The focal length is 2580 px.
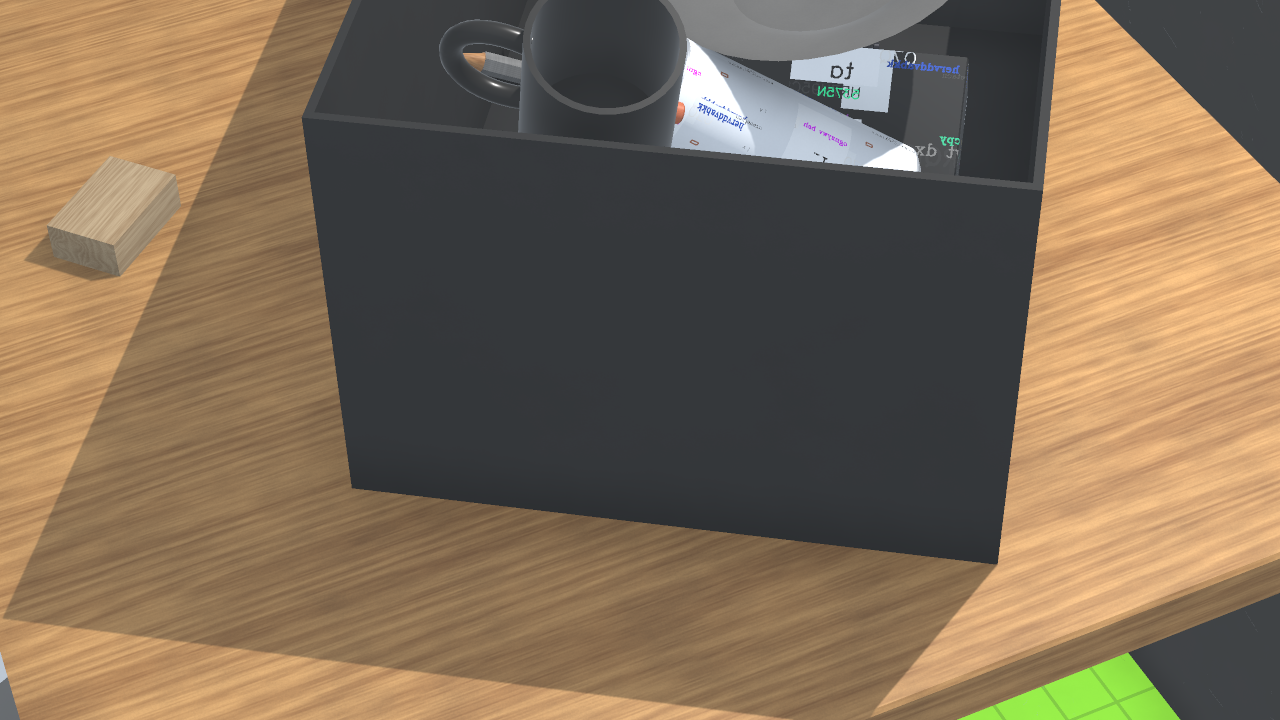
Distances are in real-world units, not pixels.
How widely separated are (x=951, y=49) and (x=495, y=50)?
25.4 centimetres

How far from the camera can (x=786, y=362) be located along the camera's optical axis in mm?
1096

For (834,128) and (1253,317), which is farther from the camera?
(1253,317)

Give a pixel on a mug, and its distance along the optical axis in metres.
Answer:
(583, 68), 1.134 metres

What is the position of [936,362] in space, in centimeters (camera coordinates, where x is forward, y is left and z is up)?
(108.1, -12.4, -0.1)

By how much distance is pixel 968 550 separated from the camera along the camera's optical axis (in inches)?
45.57

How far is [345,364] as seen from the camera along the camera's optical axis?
1144 millimetres

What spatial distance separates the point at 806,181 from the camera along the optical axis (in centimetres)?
102.6

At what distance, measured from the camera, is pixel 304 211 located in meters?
1.344

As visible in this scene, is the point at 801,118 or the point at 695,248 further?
the point at 801,118

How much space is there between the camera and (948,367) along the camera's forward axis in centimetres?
108.2

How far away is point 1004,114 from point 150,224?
1.500ft

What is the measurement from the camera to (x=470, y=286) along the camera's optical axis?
3.601 ft

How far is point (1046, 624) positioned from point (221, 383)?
41.4 centimetres

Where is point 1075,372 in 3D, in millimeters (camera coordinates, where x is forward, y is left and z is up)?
(1249, -211, -6)

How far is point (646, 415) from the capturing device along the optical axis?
1.133 m

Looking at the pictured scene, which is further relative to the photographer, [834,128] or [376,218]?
[834,128]

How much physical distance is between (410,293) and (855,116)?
10.74 inches
